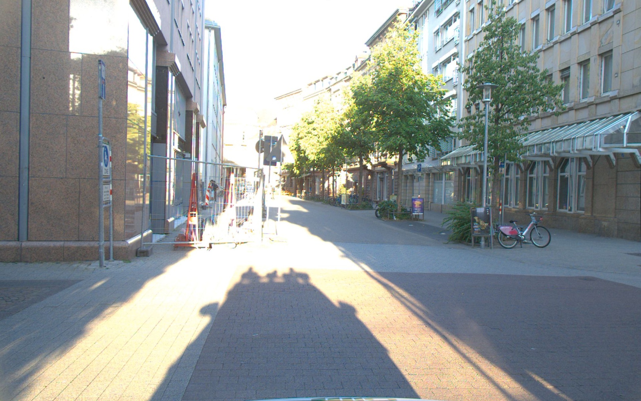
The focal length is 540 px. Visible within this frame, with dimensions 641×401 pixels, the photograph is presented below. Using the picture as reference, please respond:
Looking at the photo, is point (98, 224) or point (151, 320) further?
point (98, 224)

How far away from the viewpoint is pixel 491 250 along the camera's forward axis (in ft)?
53.9

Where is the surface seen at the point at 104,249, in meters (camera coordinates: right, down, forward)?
(-3.97, 0.89, 9.67)

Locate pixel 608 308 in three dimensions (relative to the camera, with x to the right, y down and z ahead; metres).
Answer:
(4.04, 1.52, 7.70)

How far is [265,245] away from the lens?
14.1 m

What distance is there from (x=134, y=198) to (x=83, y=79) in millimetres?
2541

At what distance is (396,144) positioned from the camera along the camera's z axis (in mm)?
29701

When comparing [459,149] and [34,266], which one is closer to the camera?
[34,266]

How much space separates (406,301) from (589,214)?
16.5 metres

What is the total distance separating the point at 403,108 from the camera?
30225 millimetres

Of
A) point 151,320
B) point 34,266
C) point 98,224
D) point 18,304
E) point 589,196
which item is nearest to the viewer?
point 151,320

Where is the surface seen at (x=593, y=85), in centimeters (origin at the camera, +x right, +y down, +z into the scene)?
(1066, -424, 2145)

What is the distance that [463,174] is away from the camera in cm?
3580

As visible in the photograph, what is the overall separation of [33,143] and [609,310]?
33.4ft

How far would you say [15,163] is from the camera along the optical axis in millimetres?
10121

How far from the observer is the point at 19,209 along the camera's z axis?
1019 centimetres

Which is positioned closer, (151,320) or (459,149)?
(151,320)

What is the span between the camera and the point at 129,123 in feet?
35.3

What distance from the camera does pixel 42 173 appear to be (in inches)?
404

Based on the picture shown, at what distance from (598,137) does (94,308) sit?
17266 mm

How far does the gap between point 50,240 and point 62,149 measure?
168 centimetres

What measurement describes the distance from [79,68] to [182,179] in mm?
16506

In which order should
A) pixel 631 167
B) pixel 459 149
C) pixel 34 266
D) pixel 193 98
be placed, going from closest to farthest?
pixel 34 266 → pixel 631 167 → pixel 193 98 → pixel 459 149
